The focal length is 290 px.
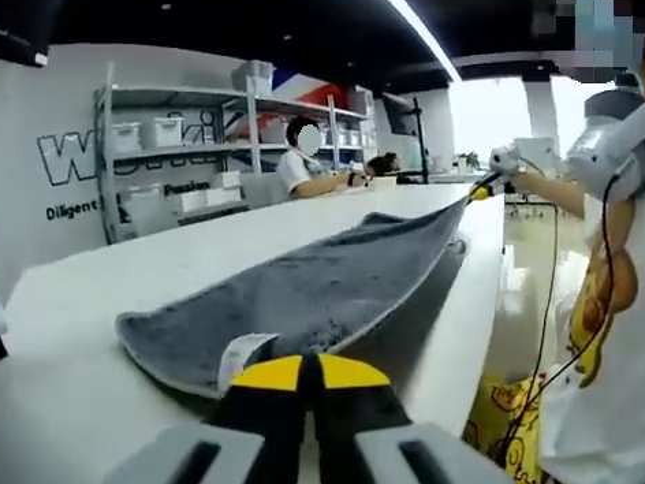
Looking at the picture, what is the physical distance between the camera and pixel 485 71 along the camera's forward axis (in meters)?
3.637

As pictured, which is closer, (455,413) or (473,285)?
(455,413)

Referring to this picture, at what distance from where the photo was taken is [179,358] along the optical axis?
166 mm

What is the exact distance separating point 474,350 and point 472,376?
0.088ft

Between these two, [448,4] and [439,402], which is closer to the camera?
[439,402]

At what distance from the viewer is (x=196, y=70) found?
2023mm

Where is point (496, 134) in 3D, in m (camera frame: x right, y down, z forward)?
(2.950, -1.766, 3.969)

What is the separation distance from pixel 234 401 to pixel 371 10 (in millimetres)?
3637

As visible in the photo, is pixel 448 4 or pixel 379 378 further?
pixel 448 4

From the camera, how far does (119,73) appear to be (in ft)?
4.812

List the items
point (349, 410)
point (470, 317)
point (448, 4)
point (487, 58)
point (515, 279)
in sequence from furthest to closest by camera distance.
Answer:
point (487, 58) → point (448, 4) → point (515, 279) → point (470, 317) → point (349, 410)

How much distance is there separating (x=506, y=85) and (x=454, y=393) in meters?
5.317

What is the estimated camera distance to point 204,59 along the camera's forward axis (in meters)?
2.069

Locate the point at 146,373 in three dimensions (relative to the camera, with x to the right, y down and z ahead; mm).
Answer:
(-125, 97, 163)

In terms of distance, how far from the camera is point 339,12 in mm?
2507

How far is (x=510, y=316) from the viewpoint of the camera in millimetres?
1329

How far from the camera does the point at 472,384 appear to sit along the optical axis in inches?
5.74

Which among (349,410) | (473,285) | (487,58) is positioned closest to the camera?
(349,410)

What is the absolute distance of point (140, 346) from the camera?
0.175 m

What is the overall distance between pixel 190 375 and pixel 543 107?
18.044 feet

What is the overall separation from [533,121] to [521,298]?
153.35 inches

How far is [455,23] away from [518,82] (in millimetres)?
1773

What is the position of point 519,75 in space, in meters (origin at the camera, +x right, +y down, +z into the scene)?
(3.360, -2.743, 3.400)
